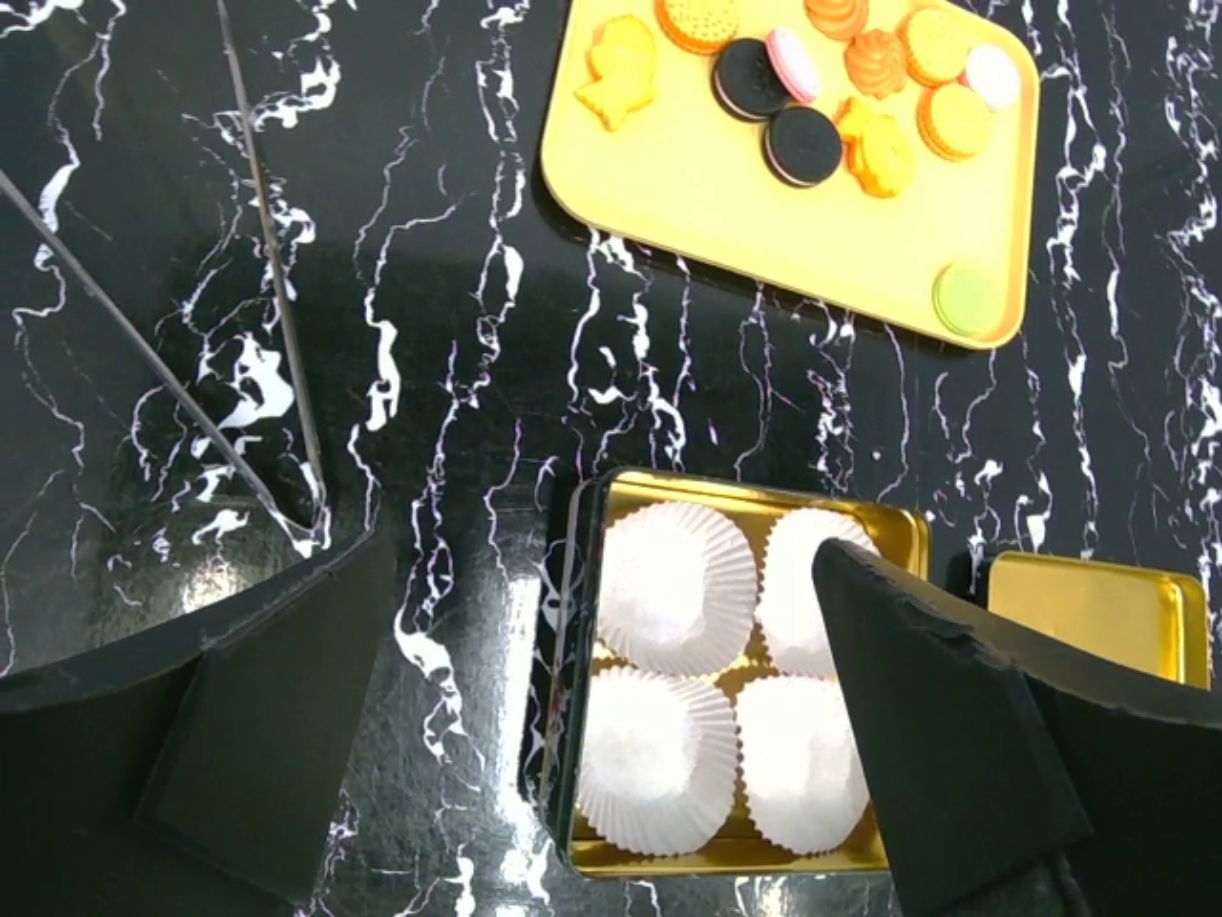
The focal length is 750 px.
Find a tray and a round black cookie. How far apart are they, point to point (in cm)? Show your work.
Tray: at (680, 182), depth ≈ 40.6 cm
Round black cookie: at (749, 86), depth ≈ 41.6 cm
Gap in the image plane ≈ 7.0 cm
Depth gap = 41.6 − 40.6 = 1.0 cm
Distance = √(gap in the image plane² + depth gap²) = √(7.0² + 1.0²) = 7.1 cm
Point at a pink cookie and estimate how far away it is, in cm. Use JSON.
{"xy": [791, 62], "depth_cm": 41.4}
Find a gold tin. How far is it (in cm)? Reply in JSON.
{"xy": [736, 851], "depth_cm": 33.9}
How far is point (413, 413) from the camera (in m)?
0.351
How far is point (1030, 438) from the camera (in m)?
0.463
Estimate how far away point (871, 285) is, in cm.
43.7
